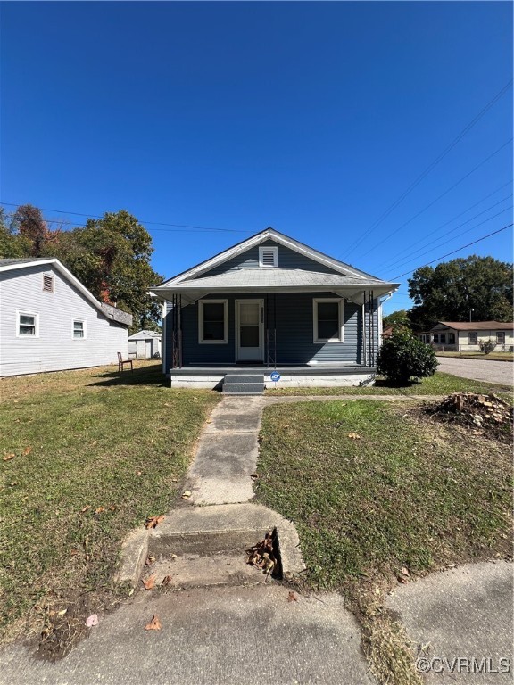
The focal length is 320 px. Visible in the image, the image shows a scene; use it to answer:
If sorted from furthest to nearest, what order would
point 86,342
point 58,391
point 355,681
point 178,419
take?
point 86,342
point 58,391
point 178,419
point 355,681

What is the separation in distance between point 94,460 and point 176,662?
2.72 meters

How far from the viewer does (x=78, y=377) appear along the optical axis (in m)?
12.9

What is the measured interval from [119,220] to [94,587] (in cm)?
3694

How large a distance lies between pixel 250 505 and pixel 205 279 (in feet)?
27.2

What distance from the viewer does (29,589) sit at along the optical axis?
2059 millimetres

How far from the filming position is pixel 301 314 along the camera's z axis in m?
10.6

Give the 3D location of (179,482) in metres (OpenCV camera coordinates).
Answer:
(-0.82, 1.50, 3.44)

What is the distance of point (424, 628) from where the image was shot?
1.82 meters

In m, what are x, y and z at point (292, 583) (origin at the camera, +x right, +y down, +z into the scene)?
(0.23, 1.60, 2.13)

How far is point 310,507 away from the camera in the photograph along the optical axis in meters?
2.86

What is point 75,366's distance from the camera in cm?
1636

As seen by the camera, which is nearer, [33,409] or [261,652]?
[261,652]

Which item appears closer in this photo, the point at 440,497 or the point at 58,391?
the point at 440,497

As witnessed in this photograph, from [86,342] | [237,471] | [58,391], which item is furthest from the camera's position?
[86,342]

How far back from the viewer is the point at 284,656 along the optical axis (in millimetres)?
1681

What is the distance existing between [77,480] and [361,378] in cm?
733

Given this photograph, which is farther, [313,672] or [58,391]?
[58,391]

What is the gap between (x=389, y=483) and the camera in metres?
3.25

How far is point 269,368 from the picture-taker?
364 inches

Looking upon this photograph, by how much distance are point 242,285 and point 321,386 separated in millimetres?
3566

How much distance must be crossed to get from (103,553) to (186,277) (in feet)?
29.9

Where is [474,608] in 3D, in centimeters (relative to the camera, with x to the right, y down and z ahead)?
(131, 161, 195)
